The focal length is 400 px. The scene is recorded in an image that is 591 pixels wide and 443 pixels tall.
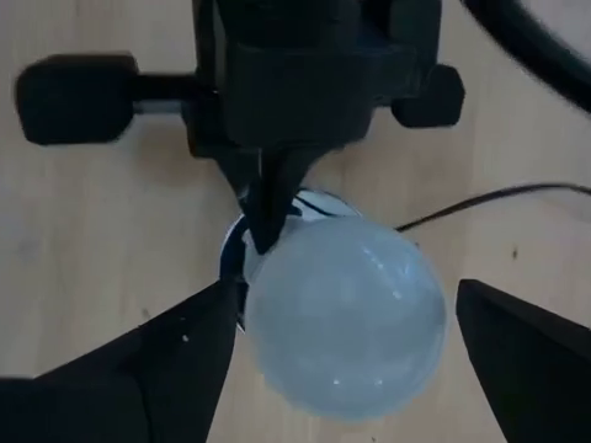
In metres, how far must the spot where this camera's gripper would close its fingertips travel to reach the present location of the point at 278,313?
0.020

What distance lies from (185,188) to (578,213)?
262 millimetres

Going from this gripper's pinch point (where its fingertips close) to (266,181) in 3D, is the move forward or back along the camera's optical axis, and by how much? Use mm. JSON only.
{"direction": "forward", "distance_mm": 84}

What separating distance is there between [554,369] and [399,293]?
1.72 inches

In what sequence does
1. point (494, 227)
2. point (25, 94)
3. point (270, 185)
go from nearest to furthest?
point (25, 94)
point (270, 185)
point (494, 227)

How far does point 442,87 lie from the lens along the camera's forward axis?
0.612 feet

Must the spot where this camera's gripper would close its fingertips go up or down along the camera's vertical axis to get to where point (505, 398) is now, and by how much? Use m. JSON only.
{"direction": "down", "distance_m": 0.018}

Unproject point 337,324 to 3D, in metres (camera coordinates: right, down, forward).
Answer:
(0.011, 0.027, 0.106)

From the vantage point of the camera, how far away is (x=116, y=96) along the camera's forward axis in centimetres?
16.0

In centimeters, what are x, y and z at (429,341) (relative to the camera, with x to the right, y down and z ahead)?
(3.7, 3.3, 10.9)

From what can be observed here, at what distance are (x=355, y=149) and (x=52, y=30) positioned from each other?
0.635 feet

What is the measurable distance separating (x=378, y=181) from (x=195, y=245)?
12.1 cm

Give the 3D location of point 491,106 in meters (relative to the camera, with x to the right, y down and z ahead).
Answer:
(0.131, -0.077, 0.261)

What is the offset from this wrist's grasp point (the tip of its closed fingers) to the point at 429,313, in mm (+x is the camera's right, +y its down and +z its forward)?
(22, 6, 0)

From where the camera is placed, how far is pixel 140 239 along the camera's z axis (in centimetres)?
24.2

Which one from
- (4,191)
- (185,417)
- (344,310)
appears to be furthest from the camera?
(4,191)

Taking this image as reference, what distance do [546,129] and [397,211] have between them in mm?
119

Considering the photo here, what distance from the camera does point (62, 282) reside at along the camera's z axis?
23.8 centimetres

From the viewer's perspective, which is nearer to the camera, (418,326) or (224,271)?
(418,326)

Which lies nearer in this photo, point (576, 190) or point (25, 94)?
point (25, 94)

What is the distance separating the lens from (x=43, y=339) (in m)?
0.236

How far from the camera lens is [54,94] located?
6.01 inches

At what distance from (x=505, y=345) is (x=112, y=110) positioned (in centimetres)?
15.7

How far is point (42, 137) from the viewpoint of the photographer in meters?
0.157

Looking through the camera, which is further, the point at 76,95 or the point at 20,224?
the point at 20,224

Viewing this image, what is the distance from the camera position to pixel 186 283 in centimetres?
24.4

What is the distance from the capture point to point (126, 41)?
0.792 feet
